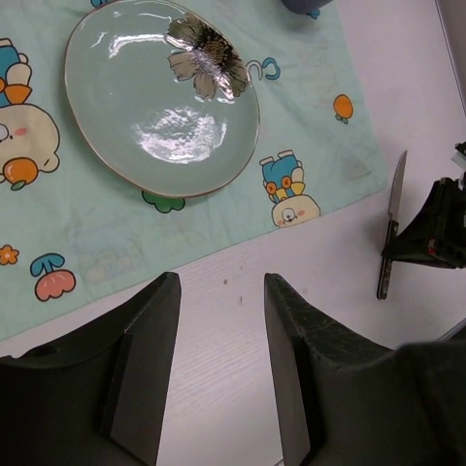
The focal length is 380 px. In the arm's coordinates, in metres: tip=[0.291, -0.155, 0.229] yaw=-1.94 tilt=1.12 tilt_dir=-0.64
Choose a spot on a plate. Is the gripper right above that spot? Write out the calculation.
Plate: at (162, 97)
Spot straight below the gripper: (107, 291)
Offset right in the picture: about 0.042 m
Offset up in the picture: about 0.193 m
Picture right, in the arm's axes = (cos(yaw), sin(yaw)) = (cos(-1.94), sin(-1.94)) = (-0.361, -0.933)
Picture up, in the arm's axes = (-sin(yaw), cos(yaw)) = (0.933, -0.361)
Move = offset right * picture right + offset up * picture up = 0.042 * (-0.361, -0.933) + 0.193 * (0.933, -0.361) = (0.165, -0.109) m
Goal = tip + move = (0.291, -0.155) + (0.165, -0.109) = (0.456, -0.264) m
Distance to move = sqrt(0.165^2 + (-0.109)^2) = 0.198 m
Lined up (within 0.02 m)? 0.198 >= 0.02, so no
